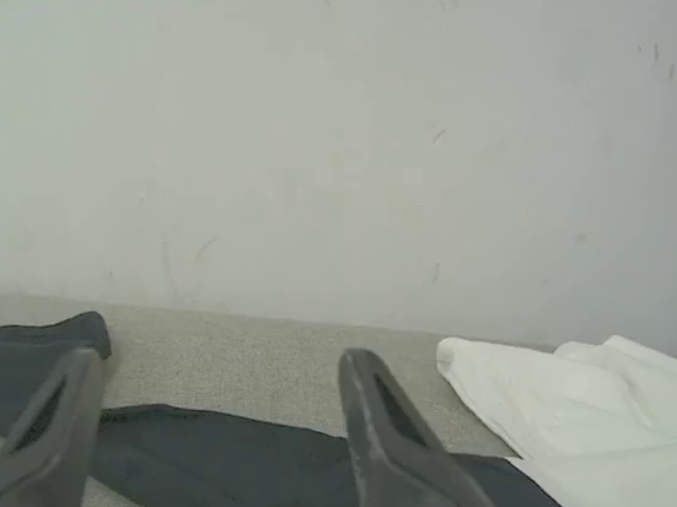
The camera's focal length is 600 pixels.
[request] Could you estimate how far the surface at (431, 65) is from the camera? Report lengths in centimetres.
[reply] around 53.7 centimetres
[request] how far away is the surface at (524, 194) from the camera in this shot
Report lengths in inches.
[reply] around 23.4 inches
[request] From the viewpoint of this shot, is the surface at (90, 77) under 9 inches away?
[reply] no
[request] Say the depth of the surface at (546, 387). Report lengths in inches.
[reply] around 15.0 inches
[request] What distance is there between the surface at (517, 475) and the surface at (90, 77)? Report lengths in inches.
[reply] around 17.8 inches
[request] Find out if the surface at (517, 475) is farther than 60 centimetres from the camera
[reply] no
